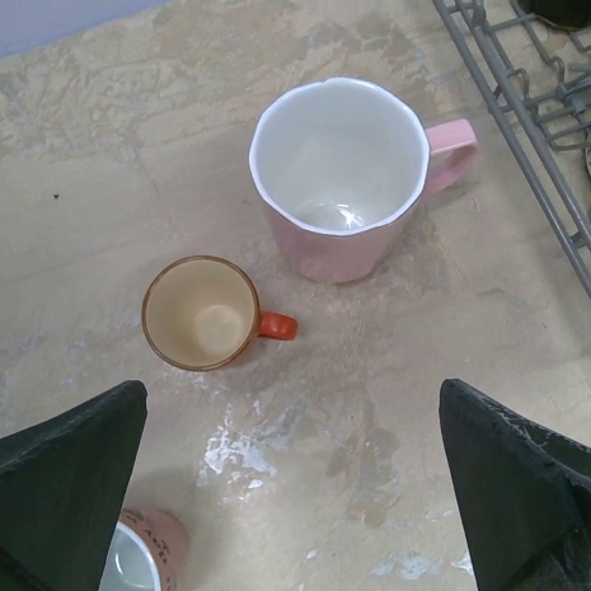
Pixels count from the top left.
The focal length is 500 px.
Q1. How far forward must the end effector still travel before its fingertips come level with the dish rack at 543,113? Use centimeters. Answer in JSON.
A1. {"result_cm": 26.6}

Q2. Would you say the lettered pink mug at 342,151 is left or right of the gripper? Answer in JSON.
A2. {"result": "right"}

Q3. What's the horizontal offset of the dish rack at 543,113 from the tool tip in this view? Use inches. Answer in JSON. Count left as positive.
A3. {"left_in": -6.9}

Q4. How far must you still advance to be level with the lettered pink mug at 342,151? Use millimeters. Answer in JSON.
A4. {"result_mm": 174}

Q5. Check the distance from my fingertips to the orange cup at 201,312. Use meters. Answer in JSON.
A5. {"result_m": 0.191}

